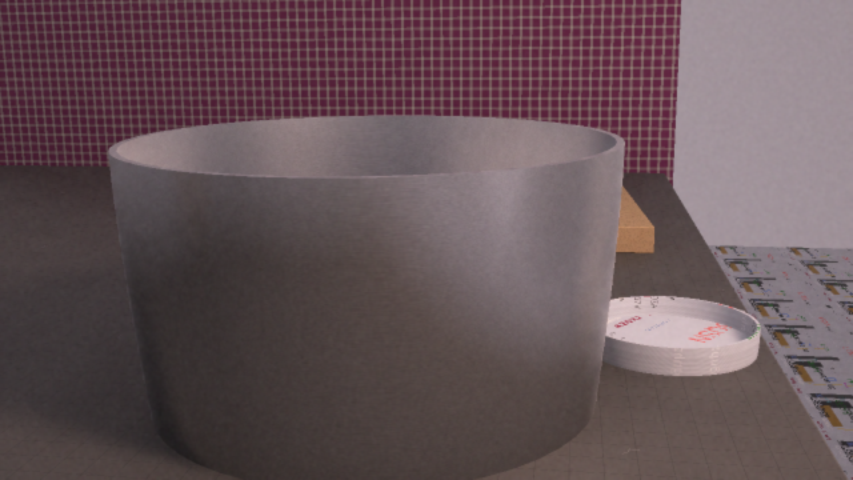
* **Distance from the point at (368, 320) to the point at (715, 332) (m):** 0.298 m
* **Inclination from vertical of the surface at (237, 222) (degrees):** 2 deg
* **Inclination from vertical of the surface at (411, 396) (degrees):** 5 deg
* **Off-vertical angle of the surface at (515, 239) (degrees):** 3 deg
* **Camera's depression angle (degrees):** 13 deg
